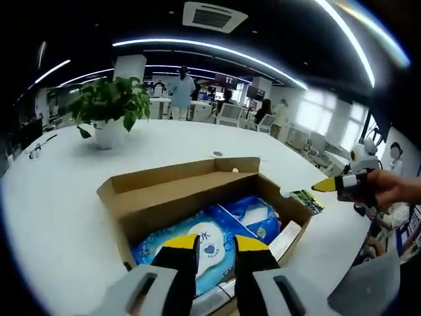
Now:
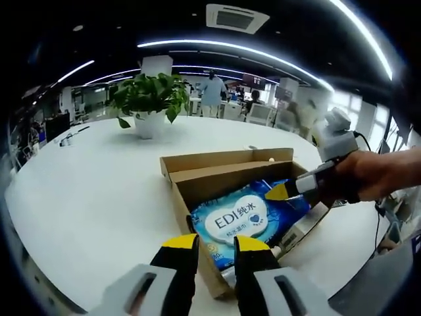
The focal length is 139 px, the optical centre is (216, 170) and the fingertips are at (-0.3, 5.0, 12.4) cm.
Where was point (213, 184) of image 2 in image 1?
[161, 211]
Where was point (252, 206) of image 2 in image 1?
[206, 235]
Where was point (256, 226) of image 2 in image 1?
[212, 258]
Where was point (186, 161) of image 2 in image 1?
[138, 179]
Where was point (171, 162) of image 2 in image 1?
[120, 181]
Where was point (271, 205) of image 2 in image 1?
[228, 232]
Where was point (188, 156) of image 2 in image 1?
[140, 172]
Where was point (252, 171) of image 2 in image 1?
[207, 192]
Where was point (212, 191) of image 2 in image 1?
[162, 219]
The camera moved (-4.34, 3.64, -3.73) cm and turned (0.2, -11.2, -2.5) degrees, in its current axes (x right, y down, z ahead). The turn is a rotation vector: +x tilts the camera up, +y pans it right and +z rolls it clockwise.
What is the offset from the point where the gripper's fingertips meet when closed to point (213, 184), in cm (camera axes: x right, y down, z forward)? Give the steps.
In image 1: (161, 211)
Lens distortion: too large to triangulate
Estimated depth: about 22.9 cm
Right of the camera = (x - centre x) * depth / focal length = (213 - 216) * 22.9 / 139 = -0.5 cm
Down from the camera = (y - centre y) * depth / focal length = (184 - 170) * 22.9 / 139 = 2.3 cm
From the fingertips = (right, down, depth) - fingertips = (-0.5, 2.3, 22.9) - (-0.3, 5.0, 12.4) = (-0.2, -2.7, 10.5) cm
Between the fingers? no
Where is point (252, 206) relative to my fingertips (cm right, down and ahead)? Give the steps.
In image 1: (206, 235)
Lens distortion: too large to triangulate
Estimated depth: about 23.5 cm
Right of the camera: about 6.5 cm
Down from the camera: about 6.4 cm
From the fingertips = (right, down, depth) - fingertips = (6.5, 6.4, 23.5) - (-0.3, 5.0, 12.4) = (6.8, 1.4, 11.1) cm
Between the fingers? no
